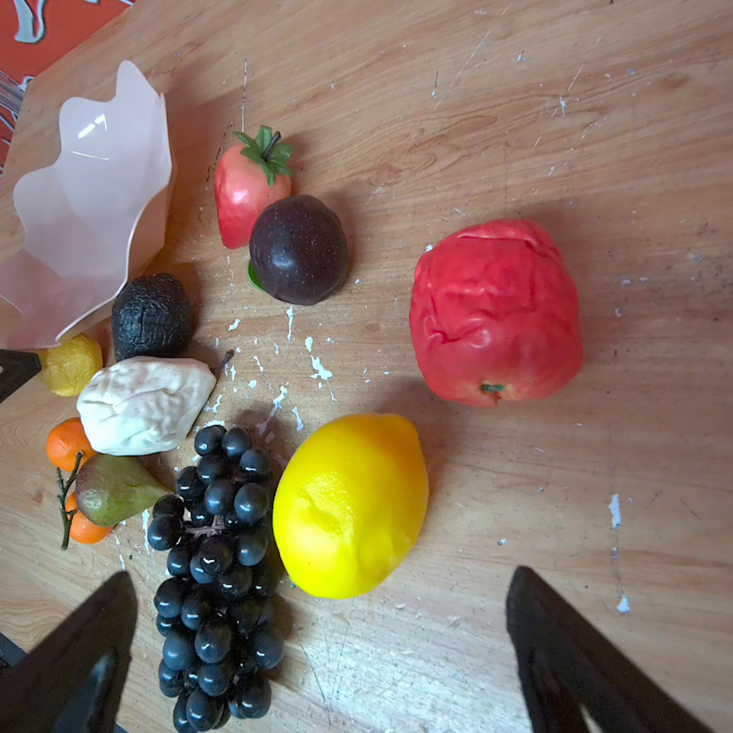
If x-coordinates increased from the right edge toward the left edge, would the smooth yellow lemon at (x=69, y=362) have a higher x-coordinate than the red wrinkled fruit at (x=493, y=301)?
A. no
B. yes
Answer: B
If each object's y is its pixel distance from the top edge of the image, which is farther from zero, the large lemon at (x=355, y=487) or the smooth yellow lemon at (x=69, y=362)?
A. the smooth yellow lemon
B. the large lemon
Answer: B
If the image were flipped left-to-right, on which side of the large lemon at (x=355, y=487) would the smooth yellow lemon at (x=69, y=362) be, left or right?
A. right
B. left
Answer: A
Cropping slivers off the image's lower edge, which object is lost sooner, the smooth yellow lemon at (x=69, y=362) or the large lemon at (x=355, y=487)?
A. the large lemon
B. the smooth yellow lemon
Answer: A
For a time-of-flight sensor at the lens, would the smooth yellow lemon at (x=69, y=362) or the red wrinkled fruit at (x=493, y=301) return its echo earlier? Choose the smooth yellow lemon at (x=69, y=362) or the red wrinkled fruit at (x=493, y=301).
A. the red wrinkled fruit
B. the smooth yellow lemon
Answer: A
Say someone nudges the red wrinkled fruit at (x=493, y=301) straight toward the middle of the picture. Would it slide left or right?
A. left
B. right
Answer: A
